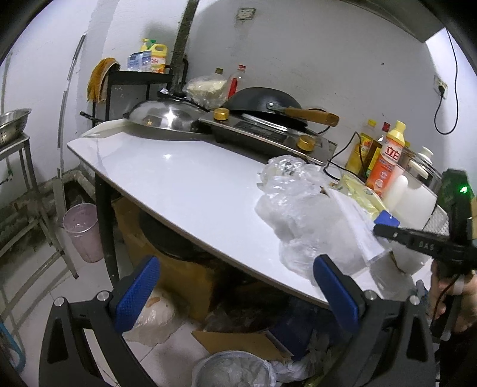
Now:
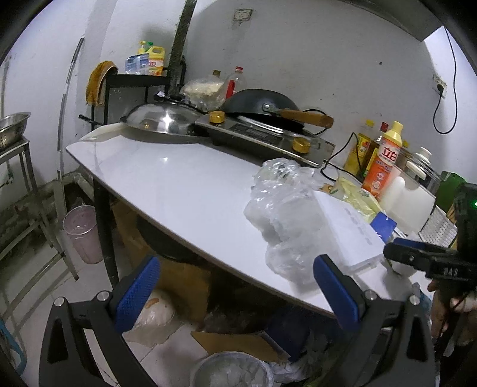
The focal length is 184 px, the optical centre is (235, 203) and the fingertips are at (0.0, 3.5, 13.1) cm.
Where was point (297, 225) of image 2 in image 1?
[311, 222]
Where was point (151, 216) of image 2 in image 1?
[157, 212]
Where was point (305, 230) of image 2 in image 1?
[319, 227]
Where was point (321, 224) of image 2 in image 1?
[335, 221]
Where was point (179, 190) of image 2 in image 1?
[184, 186]
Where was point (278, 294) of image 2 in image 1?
[290, 291]
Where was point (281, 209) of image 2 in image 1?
[295, 205]
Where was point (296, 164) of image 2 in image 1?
[302, 162]
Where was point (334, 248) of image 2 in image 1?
[346, 244]
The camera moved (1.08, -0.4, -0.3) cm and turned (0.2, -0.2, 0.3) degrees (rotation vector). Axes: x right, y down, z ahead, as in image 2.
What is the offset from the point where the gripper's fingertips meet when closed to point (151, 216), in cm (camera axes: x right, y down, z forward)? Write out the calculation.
Same point in image 1: (157, 212)
Lens distortion: small
Corrected for the turn = (157, 212) rotated by (-0.2, 0.2, -0.3) degrees = (158, 213)
Disparity in x = 158 − 151 = 7 px, too small to triangulate
Depth by eye ≈ 21.2 cm
Right of the camera ≈ -10.5 cm
Down from the camera ≈ 1.7 cm
From the fingertips = (right, down, depth) − fingertips = (-10.5, 1.7, 21.2) − (0.0, 3.5, 13.1) = (-10.5, -1.8, 8.1) cm
Would the fingertips close on that exact spot? no
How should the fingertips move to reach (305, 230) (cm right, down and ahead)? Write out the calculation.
Same point in image 1: (319, 227)
Lens distortion: too large to triangulate
Depth by eye ≈ 19.8 cm
Right of the camera ≈ 8.0 cm
Down from the camera ≈ 3.1 cm
From the fingertips = (right, down, depth) − fingertips = (8.0, 3.1, 19.8) − (0.0, 3.5, 13.1) = (8.0, -0.4, 6.7) cm
Would the fingertips close on that exact spot? no
